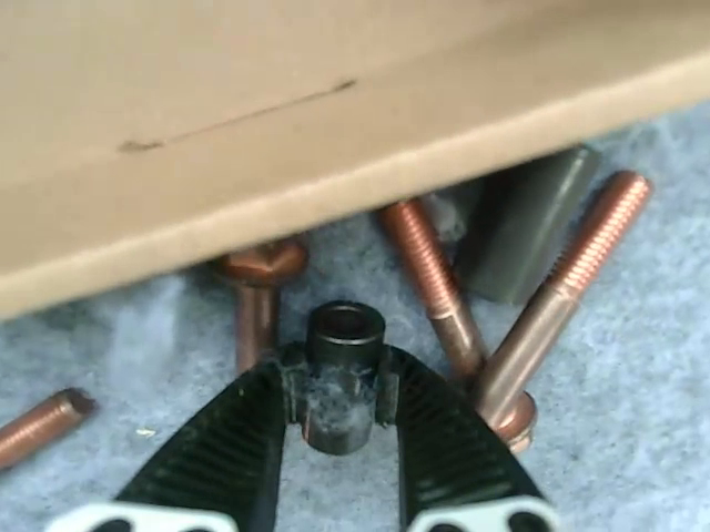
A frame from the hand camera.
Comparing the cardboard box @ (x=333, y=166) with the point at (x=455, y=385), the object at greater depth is the point at (x=455, y=385).
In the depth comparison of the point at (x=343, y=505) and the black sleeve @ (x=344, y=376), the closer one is the black sleeve @ (x=344, y=376).
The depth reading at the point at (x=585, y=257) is 0.099 metres.
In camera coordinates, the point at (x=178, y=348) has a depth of 0.111 metres.
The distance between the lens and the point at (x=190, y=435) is 0.089 metres.
